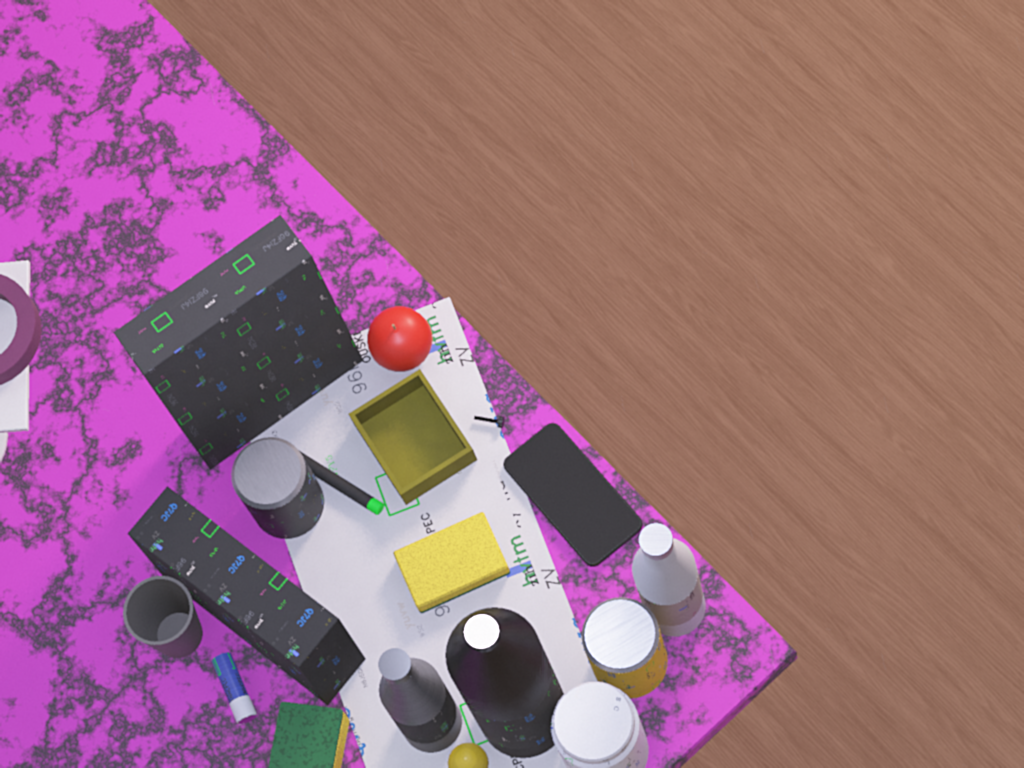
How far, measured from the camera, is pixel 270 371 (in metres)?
3.070

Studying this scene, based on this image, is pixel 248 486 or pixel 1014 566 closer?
pixel 248 486

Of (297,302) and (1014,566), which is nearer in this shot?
(297,302)

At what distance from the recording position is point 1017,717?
387.8cm

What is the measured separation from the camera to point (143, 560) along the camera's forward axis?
3.149m

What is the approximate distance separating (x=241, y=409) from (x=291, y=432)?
90 mm

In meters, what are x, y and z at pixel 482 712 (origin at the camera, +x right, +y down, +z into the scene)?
(-0.027, 0.302, 2.868)

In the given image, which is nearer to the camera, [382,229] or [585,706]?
[585,706]

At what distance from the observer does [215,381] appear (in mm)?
3009

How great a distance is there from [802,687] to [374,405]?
0.997 metres

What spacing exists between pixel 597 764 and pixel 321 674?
0.289 m

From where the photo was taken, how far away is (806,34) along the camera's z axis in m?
4.225

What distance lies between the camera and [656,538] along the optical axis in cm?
284.8

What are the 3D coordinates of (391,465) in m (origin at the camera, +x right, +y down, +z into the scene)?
(-0.121, 0.082, 3.145)

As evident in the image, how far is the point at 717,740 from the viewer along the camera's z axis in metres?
3.915

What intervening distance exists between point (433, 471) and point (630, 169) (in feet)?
3.852

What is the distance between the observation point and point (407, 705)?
289.6cm

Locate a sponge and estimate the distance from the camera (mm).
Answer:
[451, 562], 3080 mm
